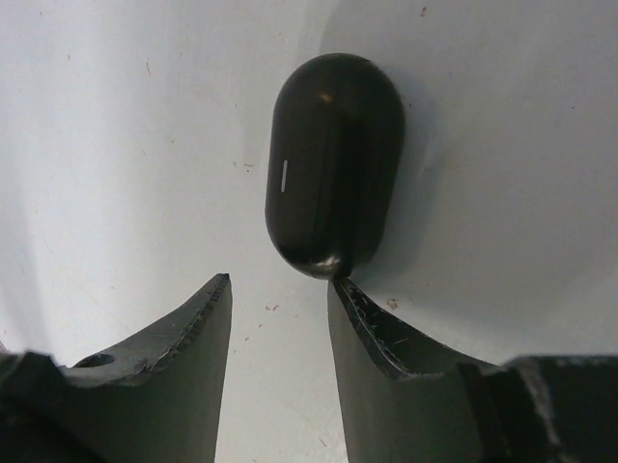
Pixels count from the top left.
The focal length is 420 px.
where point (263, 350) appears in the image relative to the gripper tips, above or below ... below
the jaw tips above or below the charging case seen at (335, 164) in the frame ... below
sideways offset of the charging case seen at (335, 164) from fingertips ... right by 1.5 centimetres
